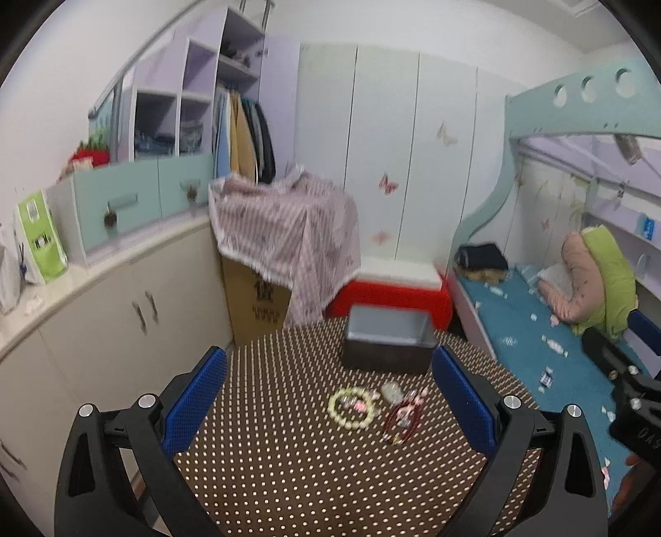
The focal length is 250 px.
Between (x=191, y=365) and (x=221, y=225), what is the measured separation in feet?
2.089

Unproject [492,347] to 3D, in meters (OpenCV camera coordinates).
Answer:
(0.665, 0.290, 0.877)

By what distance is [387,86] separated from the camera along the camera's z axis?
4.124 feet

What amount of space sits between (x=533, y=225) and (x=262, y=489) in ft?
6.664

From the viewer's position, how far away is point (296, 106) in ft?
4.605

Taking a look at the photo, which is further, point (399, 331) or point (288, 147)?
point (288, 147)

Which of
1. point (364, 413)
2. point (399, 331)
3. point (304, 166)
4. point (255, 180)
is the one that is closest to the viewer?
point (364, 413)

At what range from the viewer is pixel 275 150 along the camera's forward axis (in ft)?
4.839

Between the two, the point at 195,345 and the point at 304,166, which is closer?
the point at 195,345

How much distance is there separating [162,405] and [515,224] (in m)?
1.967

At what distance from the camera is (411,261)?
172.2cm

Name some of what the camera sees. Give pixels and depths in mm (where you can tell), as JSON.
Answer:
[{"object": "dark red bead bracelet", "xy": [403, 419]}, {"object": "open grey box", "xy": [388, 343], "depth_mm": 362}, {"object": "pale stone pendant", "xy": [391, 390], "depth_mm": 349}, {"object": "cream bead bracelet", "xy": [351, 409]}, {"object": "brown polka-dot cloth", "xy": [289, 475], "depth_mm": 227}]

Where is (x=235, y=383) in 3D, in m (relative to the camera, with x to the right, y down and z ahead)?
(-0.148, 0.164, 0.351)

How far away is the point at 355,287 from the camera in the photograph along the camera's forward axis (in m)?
1.475

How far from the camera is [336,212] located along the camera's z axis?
4.272 feet

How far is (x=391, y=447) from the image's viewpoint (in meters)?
0.267

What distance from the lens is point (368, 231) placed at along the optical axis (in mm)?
1693

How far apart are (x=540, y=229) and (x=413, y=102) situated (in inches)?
49.82
